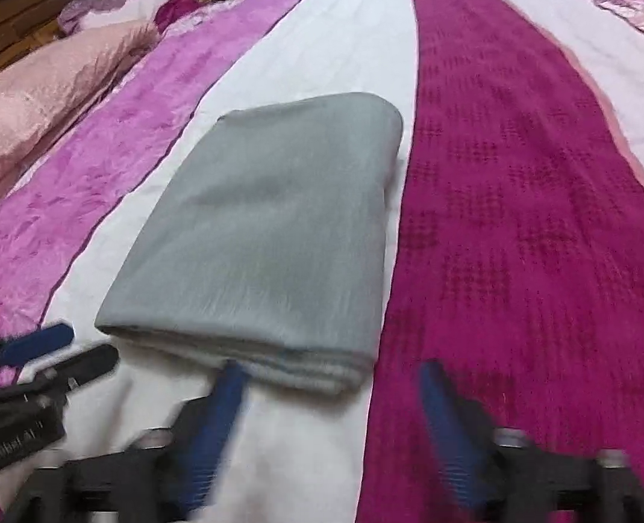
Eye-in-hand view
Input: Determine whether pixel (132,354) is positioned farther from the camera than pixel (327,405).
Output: yes
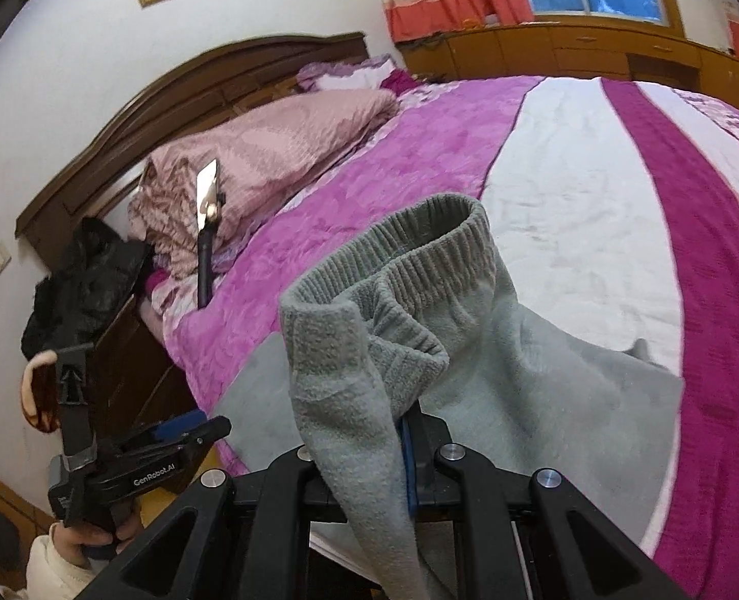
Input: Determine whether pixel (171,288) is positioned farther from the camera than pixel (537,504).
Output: yes
